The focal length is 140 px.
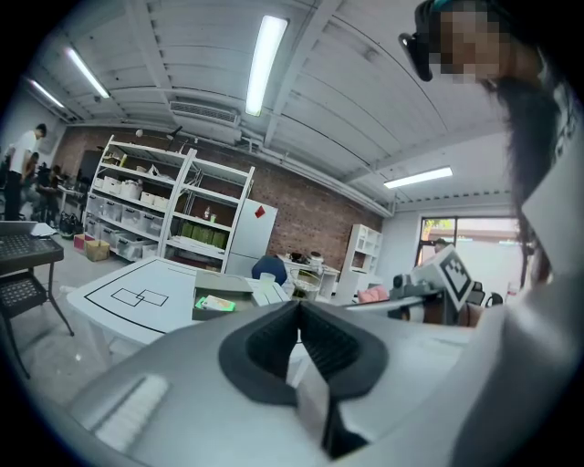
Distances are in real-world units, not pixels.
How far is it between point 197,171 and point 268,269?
221.9 cm

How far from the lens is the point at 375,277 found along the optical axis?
2.94 metres

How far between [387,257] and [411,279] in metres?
4.09

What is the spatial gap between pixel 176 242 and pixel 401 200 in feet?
16.32

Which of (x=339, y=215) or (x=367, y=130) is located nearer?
(x=367, y=130)

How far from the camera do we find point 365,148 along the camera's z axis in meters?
1.97

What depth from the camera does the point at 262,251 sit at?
2.06m

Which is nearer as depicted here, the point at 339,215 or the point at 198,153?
the point at 198,153

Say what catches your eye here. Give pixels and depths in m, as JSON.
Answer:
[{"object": "bandage box", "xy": [214, 304], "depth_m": 0.413}]

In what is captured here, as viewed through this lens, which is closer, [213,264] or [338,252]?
[213,264]

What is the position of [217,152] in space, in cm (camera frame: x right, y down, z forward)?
(-152.4, -159.1, 228.8)

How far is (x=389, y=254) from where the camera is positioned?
3368 mm

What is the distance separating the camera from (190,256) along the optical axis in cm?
212.7

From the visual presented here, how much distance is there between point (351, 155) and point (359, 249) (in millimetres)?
2125

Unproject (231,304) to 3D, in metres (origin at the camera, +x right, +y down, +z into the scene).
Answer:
(-0.236, 0.266, 0.452)

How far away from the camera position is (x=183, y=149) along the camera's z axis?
2051mm

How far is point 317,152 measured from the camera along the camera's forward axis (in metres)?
2.50

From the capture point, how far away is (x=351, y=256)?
3.14m
